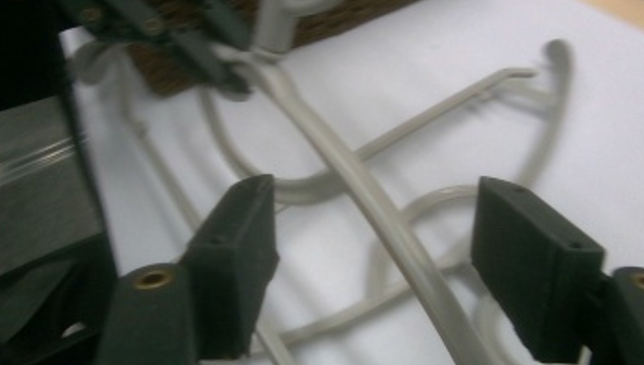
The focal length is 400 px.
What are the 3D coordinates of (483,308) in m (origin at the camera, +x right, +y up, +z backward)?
(0.090, -0.070, -0.220)

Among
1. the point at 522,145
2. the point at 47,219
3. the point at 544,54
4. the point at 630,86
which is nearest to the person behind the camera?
the point at 522,145

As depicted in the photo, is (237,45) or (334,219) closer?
(237,45)

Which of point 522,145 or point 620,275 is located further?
point 522,145

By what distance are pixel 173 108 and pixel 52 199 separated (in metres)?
0.925

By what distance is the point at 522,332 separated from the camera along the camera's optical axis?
7.9 centimetres

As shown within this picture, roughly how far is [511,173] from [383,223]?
0.226m

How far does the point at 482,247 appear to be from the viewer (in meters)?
0.096

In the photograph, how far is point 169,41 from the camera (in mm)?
172

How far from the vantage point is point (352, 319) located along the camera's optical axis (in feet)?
0.752

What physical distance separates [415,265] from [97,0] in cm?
16.6

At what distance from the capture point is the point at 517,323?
0.266 ft

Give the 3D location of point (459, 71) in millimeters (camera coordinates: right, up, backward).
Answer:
(123, 99, -353)

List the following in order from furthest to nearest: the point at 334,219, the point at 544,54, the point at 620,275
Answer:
the point at 544,54 → the point at 334,219 → the point at 620,275

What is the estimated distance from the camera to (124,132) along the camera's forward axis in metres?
0.343

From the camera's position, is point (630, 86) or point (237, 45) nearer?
point (237, 45)

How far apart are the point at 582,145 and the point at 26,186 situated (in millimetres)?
1281

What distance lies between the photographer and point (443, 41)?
0.381 meters

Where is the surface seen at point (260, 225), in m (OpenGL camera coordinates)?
(-0.013, -0.009, -0.087)

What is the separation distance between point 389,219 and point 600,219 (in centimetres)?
23.1

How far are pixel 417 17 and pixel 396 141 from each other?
6.91 inches

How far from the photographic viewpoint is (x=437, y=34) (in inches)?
15.29

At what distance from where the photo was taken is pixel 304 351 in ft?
0.732
